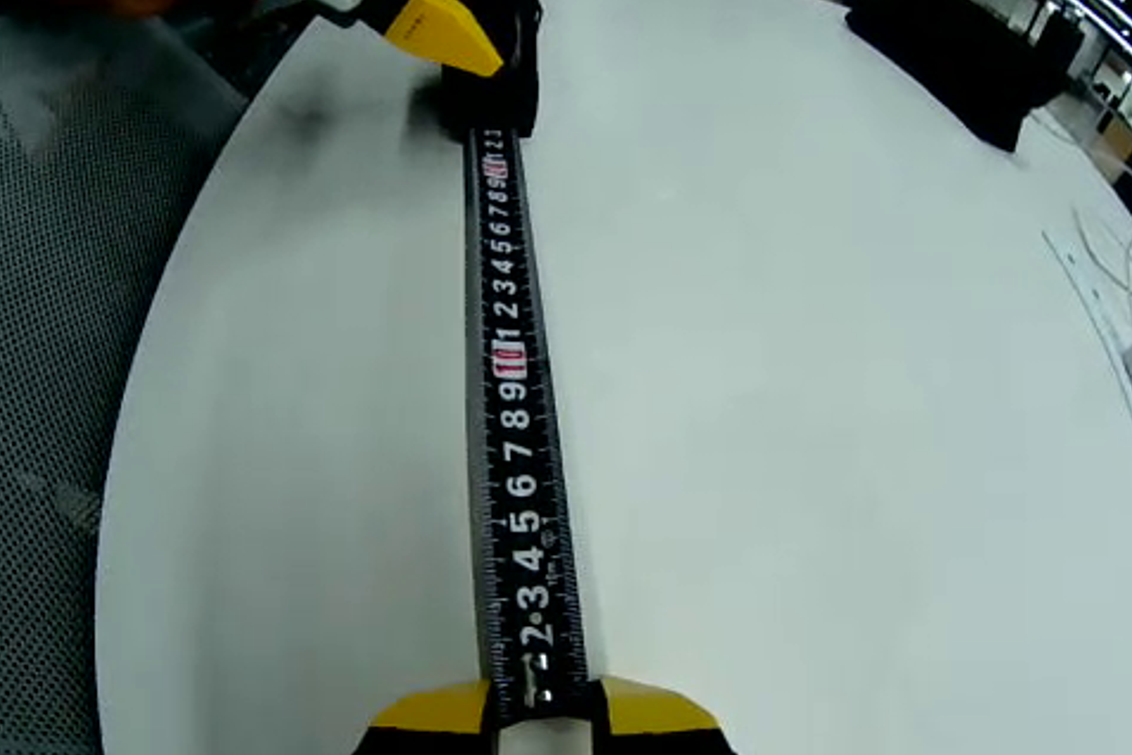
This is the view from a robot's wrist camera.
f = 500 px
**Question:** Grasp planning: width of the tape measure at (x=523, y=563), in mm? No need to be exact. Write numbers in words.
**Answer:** Twenty-four millimetres.

